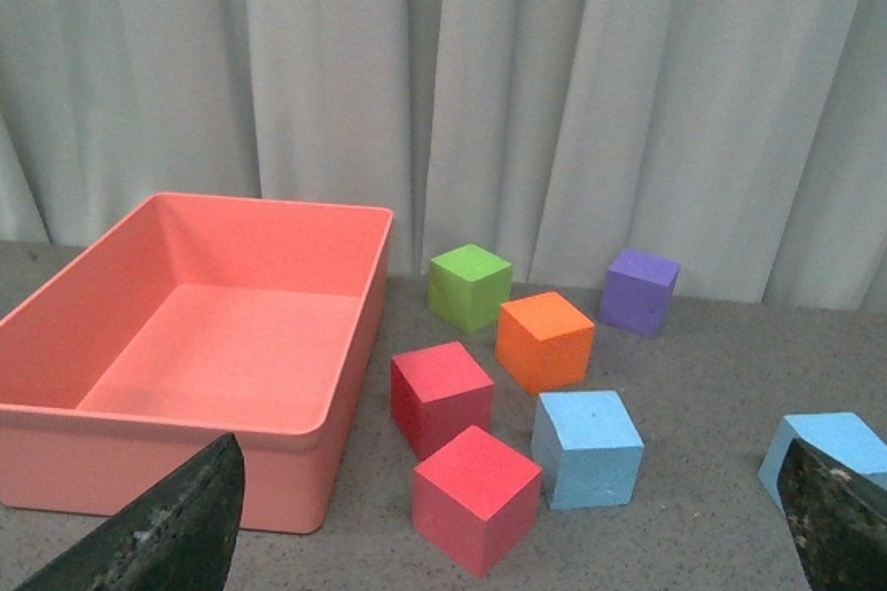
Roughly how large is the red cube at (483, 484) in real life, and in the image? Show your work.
Physical span ≈ 8.1 cm
Endpoints: (435, 545), (512, 448)
Span in pixels = √((512 − 435)² + (545 − 448)²) = 124 px
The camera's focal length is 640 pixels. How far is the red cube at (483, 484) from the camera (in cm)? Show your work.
Distance = focal length × physical span ÷ span in pixels = 640 × 8.1 ÷ 124 = 41.8 cm
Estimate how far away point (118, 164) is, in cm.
72.9
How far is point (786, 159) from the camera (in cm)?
63.7
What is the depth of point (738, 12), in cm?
57.3
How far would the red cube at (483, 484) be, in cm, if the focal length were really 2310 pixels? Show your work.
Distance = focal length × physical span ÷ span in pixels = 2310 × 8.1 ÷ 124 = 150.9 cm
